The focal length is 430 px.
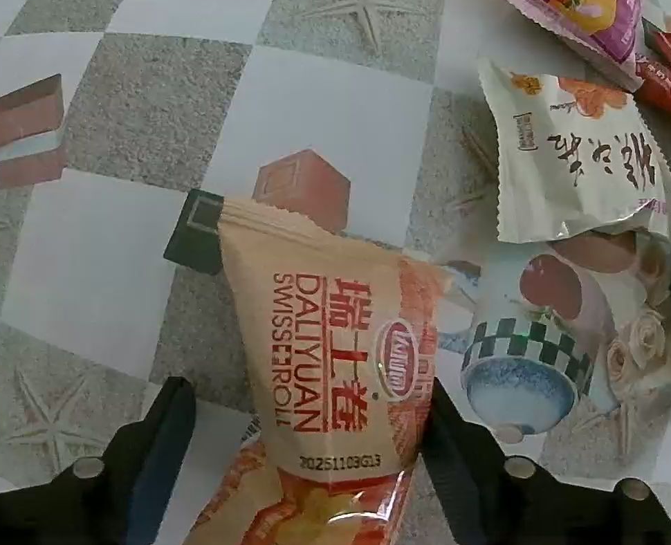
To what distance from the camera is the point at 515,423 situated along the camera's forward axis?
125 millimetres

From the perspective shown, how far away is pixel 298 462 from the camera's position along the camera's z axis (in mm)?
85

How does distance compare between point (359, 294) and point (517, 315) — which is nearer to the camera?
point (359, 294)

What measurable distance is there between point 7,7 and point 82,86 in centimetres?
9.4

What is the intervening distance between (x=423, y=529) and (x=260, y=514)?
0.064m

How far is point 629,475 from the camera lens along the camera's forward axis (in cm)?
12.5

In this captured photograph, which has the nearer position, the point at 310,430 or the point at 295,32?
the point at 310,430

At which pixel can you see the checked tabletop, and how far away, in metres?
[163,126], 0.132 metres

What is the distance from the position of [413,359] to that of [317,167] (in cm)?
6.9

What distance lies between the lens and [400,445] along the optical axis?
9.2 cm

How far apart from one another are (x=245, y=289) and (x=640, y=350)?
0.146m

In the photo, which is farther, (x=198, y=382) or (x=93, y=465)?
(x=198, y=382)

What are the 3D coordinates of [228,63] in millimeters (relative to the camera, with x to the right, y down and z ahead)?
(-37, -75, 136)

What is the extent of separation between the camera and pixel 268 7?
14.0 cm

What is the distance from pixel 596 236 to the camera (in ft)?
0.443

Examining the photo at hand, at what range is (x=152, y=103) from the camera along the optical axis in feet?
0.436

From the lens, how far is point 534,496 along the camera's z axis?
67 millimetres

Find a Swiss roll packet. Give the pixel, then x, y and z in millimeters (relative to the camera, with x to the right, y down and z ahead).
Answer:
[336, 375], at (0, 22, 90)

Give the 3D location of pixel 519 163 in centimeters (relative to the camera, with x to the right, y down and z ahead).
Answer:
(5.7, -3.3, 12.0)
